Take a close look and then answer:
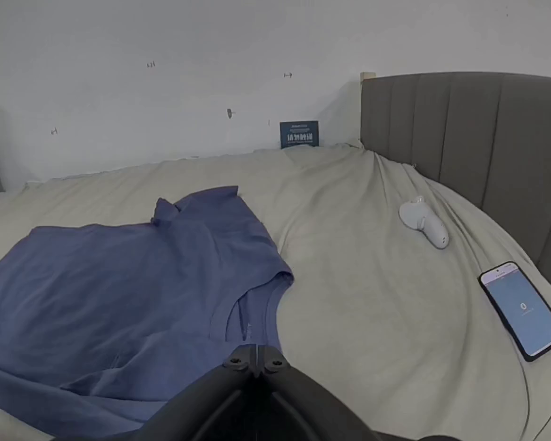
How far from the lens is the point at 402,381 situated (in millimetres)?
222

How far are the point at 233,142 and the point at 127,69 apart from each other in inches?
25.05

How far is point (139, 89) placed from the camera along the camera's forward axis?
1.062 m

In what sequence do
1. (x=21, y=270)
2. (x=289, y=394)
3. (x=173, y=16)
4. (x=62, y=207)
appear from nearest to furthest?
(x=289, y=394) → (x=21, y=270) → (x=62, y=207) → (x=173, y=16)

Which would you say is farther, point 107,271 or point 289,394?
point 107,271

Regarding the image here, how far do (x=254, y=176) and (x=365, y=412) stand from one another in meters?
0.658

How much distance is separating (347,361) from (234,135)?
113.0 centimetres

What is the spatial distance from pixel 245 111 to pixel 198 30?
1.451 ft

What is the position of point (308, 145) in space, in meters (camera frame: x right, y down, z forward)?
(0.157, -0.359, 1.246)

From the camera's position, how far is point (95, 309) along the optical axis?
1.029 feet

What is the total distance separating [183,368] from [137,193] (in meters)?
0.618

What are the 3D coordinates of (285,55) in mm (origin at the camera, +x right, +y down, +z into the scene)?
(57, -741, 1062)

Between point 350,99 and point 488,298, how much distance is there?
1.108 m

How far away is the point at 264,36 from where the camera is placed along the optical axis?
1015mm

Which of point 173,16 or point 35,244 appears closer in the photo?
point 35,244

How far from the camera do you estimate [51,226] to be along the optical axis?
1.805ft

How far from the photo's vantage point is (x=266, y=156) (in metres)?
1.029

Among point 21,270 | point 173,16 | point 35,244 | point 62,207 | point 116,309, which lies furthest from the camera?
point 173,16

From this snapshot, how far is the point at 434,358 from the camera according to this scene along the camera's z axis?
23.7 centimetres

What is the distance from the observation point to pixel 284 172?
0.772 m

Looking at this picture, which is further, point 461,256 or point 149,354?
point 461,256

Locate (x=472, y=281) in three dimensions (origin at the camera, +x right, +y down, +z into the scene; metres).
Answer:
(0.292, 0.085, 0.321)

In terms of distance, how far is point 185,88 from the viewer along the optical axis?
1089mm
